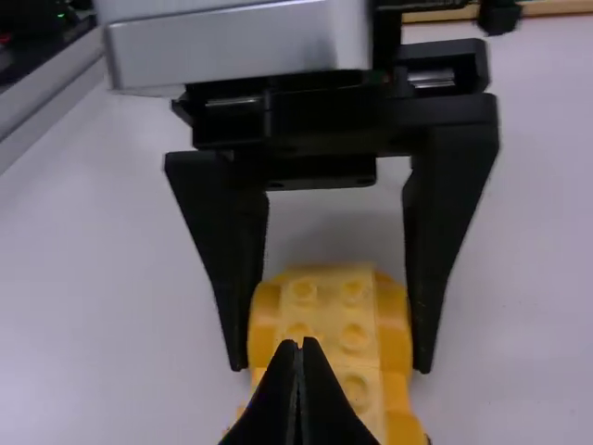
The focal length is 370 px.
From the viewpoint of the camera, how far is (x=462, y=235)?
0.349 ft

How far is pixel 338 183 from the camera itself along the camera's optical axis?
6.00 inches

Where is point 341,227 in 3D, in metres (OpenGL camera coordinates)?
(0.022, 0.000, -0.187)

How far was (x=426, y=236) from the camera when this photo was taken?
0.108 m

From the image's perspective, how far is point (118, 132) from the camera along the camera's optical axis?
0.275 metres

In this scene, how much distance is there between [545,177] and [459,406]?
139 millimetres

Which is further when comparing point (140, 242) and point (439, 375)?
point (140, 242)

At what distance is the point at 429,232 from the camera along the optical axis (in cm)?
10.7

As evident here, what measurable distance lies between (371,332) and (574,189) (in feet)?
0.505

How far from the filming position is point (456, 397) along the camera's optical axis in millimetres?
127

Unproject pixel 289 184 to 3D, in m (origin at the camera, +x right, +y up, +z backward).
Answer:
(-0.003, 0.018, -0.152)

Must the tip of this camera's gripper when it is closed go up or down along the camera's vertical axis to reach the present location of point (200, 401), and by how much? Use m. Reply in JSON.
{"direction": "down", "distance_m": 0.030}

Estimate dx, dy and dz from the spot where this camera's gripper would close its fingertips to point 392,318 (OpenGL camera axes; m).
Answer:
(0.029, 0.006, -0.019)

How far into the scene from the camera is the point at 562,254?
6.40 inches

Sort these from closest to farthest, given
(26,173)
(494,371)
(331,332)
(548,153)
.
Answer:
(331,332) → (494,371) → (548,153) → (26,173)

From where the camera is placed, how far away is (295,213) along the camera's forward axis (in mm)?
197

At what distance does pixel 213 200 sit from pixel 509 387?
12.1cm

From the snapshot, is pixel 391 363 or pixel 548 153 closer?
pixel 391 363

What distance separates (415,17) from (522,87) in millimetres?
155

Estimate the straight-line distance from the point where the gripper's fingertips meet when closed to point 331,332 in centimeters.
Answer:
1.9

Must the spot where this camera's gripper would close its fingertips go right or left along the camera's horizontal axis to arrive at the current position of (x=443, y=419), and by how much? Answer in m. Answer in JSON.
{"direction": "right", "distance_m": 0.049}

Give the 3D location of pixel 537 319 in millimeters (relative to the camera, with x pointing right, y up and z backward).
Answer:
(95, -37, -143)

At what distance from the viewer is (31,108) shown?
280 mm

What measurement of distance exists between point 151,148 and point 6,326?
0.454ft

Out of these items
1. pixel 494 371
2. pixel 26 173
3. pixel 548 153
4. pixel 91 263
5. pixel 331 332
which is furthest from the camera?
pixel 26 173

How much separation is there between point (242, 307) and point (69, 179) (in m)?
0.186
